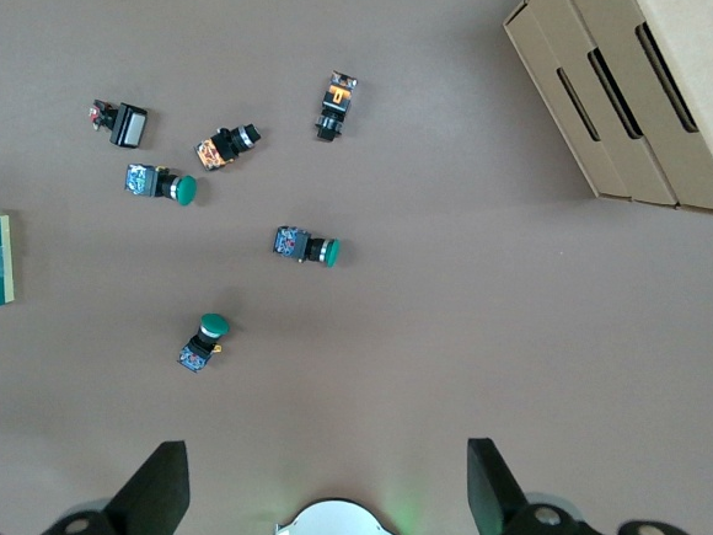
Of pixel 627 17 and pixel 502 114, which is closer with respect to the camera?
pixel 627 17

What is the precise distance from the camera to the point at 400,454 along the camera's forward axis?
0.688m

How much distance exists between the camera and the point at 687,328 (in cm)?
62.8

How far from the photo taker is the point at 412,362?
65.6cm

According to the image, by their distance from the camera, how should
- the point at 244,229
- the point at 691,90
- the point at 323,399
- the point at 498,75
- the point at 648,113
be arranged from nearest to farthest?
1. the point at 691,90
2. the point at 648,113
3. the point at 498,75
4. the point at 244,229
5. the point at 323,399

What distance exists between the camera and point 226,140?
0.576m

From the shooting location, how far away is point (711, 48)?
32.7 centimetres

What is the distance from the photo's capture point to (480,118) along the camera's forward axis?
1.914 ft

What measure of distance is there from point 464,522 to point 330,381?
0.992 feet

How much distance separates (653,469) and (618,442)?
70 mm

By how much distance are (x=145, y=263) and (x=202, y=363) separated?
0.507 ft

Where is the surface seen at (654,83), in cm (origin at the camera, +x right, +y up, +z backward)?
(22.7, 14.1, -35.9)

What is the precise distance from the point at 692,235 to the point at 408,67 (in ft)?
1.376

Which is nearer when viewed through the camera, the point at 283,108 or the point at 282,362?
the point at 283,108

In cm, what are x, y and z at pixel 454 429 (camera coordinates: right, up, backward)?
(14.0, -23.2, -67.6)

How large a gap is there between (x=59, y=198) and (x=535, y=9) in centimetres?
61.3

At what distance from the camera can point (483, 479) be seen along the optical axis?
127mm

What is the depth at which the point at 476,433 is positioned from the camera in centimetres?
67.5

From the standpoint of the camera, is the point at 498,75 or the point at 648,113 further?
the point at 498,75

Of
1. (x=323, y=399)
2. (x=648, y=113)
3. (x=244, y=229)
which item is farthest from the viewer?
(x=323, y=399)

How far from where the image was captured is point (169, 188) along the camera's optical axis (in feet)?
1.934

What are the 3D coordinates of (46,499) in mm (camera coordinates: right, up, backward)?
(-483, -362, -731)

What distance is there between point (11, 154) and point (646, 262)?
837 millimetres
